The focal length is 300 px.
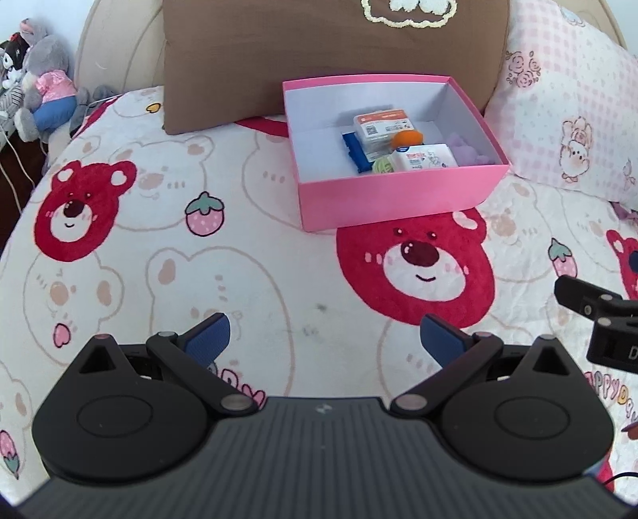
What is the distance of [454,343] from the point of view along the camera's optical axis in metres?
0.104

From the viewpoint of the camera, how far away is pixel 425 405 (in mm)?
59

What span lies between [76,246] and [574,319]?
0.788 m

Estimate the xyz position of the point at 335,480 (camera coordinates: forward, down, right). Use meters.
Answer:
(0.040, 0.039, 0.002)

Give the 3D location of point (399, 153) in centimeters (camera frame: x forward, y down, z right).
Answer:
(34.6, -11.8, 9.4)

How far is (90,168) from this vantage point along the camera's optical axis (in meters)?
0.431

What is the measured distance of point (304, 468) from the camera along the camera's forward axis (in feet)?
0.142

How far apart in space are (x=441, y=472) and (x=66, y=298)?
1.613 feet

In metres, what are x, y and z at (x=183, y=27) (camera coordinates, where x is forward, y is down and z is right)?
(0.361, -0.375, -0.233)

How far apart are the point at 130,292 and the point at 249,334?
0.585 feet

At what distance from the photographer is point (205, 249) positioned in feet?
1.261

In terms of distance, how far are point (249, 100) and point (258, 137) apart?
0.226 feet

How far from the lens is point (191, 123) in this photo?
0.464 m

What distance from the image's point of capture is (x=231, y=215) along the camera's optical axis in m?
0.410

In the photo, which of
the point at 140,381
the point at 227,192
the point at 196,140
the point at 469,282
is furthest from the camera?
the point at 196,140

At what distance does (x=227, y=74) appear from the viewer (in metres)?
0.410

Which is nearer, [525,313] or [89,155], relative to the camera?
[525,313]

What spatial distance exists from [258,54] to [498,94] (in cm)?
42.6

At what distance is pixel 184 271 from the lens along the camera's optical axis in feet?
1.208

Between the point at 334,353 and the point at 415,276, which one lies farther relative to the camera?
the point at 415,276

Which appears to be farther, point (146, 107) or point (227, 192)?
point (146, 107)

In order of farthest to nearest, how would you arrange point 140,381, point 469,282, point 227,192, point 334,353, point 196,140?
point 196,140 > point 227,192 > point 469,282 > point 334,353 > point 140,381

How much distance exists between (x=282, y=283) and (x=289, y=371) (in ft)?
0.355
